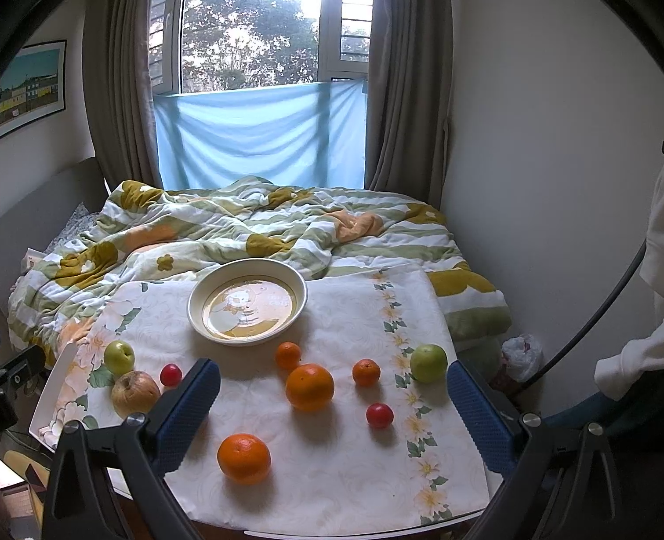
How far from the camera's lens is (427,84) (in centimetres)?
110.9

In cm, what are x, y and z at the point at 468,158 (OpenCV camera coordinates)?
(63.0, -52.7, 107.0)

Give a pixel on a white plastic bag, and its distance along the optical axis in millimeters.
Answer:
(522, 352), 658 millimeters

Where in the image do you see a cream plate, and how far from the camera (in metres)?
[195, 293], 0.422 metres

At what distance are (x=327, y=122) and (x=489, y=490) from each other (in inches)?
65.93

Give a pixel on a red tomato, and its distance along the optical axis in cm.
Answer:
(379, 414), 27.6 cm

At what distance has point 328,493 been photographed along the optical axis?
0.706 feet

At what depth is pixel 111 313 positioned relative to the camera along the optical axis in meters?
0.403

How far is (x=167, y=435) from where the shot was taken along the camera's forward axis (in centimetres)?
6.1

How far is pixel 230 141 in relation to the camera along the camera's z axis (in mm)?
1429

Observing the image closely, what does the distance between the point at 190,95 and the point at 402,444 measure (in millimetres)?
1833

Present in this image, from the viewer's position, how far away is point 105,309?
405 mm

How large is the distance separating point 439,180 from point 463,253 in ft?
1.508

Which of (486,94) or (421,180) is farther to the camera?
(421,180)

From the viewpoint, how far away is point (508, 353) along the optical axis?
68.4 cm

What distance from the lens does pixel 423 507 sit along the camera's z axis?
19.2 centimetres

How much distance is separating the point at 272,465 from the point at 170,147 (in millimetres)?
1807

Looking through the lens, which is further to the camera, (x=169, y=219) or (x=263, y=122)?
(x=263, y=122)

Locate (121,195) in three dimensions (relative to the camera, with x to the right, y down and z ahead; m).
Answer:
(-1.003, -0.374, 0.965)

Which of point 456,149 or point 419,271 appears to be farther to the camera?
point 456,149
